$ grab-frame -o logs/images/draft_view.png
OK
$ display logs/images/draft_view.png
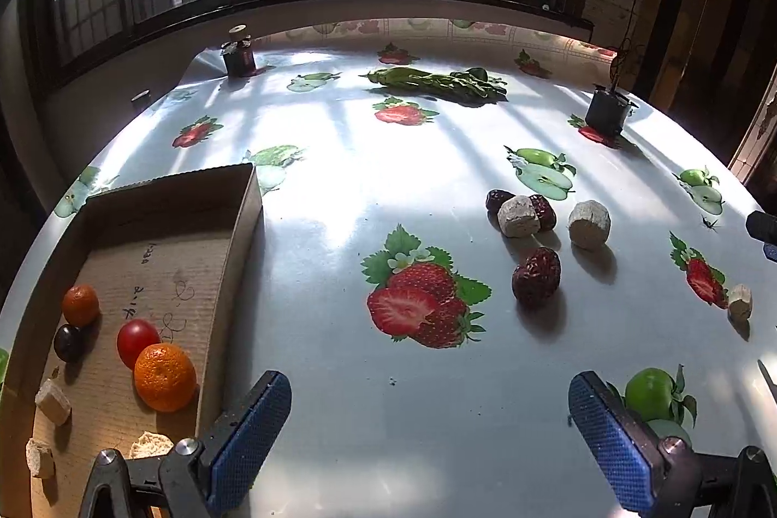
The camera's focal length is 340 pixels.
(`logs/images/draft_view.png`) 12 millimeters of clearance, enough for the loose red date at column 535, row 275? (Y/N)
N
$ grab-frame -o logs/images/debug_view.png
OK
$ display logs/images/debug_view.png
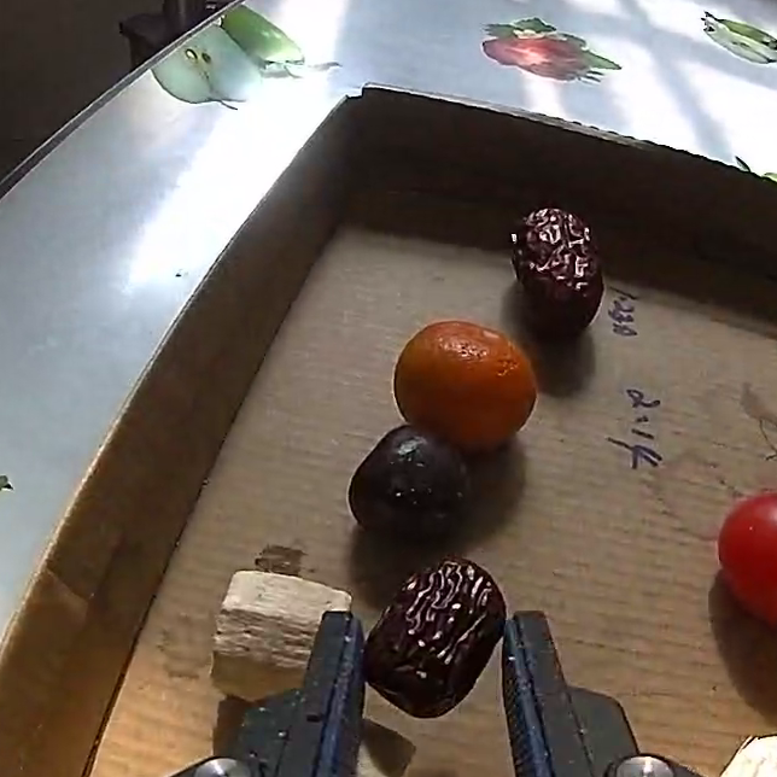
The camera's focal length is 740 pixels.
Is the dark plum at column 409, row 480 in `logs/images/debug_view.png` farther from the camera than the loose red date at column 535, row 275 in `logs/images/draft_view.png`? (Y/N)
N
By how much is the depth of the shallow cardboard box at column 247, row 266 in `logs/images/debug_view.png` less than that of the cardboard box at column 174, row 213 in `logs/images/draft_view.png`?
35 millimeters
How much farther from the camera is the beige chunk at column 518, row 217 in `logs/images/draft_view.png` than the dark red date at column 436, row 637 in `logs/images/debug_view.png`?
106 millimeters
